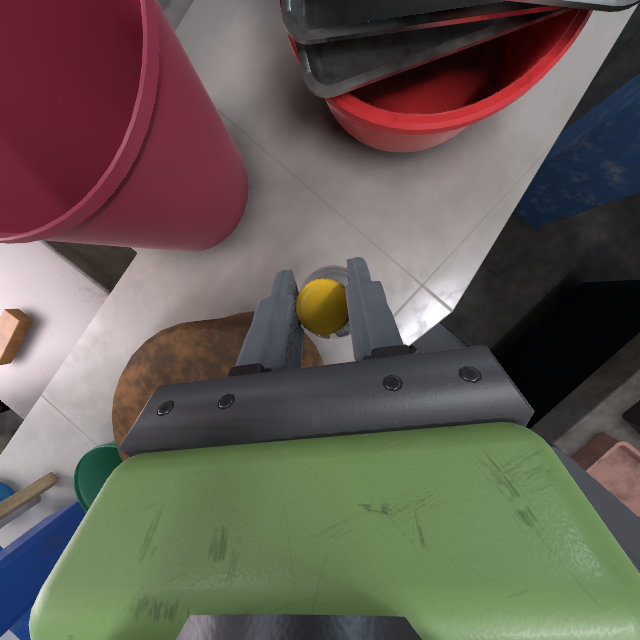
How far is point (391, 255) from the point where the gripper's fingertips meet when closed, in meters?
0.26

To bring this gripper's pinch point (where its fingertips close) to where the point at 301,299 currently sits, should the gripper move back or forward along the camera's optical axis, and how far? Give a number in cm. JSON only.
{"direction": "back", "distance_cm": 1.9}

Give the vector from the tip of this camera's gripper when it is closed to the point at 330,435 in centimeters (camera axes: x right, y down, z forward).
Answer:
(0.0, 4.7, -9.6)

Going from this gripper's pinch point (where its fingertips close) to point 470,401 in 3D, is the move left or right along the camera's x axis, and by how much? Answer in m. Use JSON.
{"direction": "right", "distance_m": 0.030}

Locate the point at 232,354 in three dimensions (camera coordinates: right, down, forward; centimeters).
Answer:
(-8.7, 3.4, 24.8)

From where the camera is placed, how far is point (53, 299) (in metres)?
0.56

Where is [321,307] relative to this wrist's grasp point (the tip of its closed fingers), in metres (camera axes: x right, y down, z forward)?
(-0.001, 0.015, -0.019)

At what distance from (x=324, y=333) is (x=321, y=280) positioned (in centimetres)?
2.8

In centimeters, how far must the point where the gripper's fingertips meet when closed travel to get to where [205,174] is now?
21.0

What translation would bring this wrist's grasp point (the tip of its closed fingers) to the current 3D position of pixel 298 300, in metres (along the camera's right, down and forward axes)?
(-0.013, 0.011, -0.018)

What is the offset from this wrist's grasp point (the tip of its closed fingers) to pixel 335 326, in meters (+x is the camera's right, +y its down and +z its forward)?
(0.006, 0.025, -0.019)

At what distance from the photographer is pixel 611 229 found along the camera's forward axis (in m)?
1.03

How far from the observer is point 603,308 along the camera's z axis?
0.88m

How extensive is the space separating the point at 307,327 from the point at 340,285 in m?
0.03

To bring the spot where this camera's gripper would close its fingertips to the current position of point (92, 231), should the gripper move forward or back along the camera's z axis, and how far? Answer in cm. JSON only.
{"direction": "forward", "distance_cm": 6.0}

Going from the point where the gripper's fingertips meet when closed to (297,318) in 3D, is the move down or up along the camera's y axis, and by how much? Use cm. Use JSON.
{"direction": "down", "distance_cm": 2.1}

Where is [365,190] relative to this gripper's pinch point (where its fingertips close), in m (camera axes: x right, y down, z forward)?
(0.065, -0.170, 0.217)

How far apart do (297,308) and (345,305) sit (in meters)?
0.03

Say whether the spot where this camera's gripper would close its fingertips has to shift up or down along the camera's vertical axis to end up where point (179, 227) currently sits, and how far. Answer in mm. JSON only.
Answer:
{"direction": "up", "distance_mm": 84}

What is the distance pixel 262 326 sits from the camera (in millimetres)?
105
